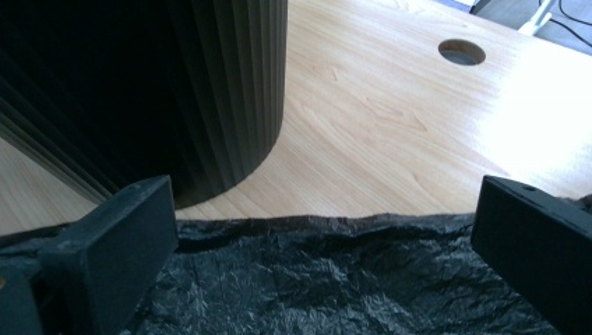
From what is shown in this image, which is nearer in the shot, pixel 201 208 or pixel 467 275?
pixel 467 275

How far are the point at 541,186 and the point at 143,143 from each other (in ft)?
0.91

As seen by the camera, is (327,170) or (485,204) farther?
(327,170)

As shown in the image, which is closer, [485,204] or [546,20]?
[485,204]

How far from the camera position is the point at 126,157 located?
0.16 meters

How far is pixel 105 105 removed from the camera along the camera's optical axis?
0.13 meters

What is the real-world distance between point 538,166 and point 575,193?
0.03 meters

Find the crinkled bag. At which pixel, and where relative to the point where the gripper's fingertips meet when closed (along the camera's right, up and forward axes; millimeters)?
[335,278], offset (16, -61, 72)

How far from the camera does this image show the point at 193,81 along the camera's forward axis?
0.14 m

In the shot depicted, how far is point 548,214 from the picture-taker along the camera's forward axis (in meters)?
0.07

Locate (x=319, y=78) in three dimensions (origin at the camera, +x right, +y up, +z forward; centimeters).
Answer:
(2.4, 8.9, 30.5)

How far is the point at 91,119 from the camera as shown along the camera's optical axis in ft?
0.43

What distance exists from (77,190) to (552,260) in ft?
0.82

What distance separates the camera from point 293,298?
0.18 metres

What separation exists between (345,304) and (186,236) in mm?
110

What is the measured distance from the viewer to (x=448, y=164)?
242 mm

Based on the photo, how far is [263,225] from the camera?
0.20 m

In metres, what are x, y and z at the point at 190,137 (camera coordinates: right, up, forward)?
(-0.057, 0.016, 0.165)
